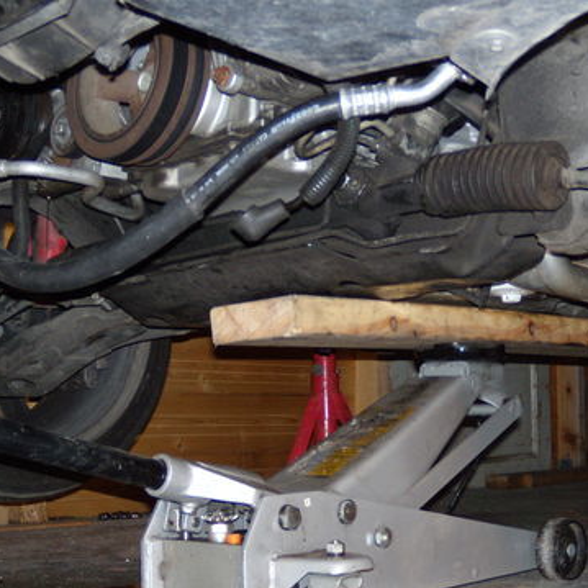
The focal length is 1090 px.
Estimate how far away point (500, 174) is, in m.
0.955
